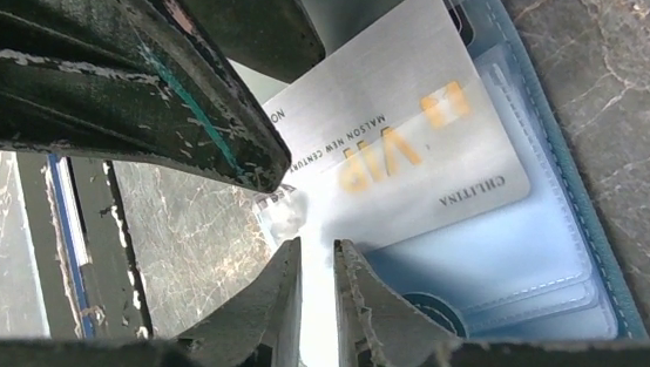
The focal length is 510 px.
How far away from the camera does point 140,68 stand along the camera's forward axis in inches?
3.83

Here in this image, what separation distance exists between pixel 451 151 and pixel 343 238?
4.3 cm

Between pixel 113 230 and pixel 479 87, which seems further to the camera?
pixel 113 230

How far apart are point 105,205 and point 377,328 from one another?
0.763 feet

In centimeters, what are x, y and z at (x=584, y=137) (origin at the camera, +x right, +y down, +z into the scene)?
(6.0, -1.0, 11.6)

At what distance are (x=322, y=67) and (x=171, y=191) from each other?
11.8 cm

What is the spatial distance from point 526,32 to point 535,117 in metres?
0.022

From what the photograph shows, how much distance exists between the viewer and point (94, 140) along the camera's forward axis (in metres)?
0.110

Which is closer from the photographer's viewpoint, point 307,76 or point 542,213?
point 542,213

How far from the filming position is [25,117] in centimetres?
10.6

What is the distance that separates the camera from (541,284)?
0.115 metres

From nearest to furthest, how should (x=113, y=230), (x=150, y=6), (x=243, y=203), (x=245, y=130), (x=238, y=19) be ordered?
(x=150, y=6), (x=245, y=130), (x=238, y=19), (x=243, y=203), (x=113, y=230)

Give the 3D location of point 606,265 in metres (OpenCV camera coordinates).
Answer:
(0.062, 0.018, 0.111)

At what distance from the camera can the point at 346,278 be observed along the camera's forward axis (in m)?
0.110

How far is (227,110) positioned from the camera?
0.102 m

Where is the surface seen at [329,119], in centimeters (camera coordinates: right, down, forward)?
(0.1, -1.8, 14.5)

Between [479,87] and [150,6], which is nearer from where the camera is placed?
[150,6]

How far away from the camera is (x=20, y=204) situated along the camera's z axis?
0.356m

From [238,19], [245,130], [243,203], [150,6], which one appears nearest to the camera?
[150,6]

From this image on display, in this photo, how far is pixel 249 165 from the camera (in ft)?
0.371

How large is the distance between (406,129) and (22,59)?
87 millimetres

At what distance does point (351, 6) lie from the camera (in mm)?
149

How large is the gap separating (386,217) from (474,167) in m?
0.029
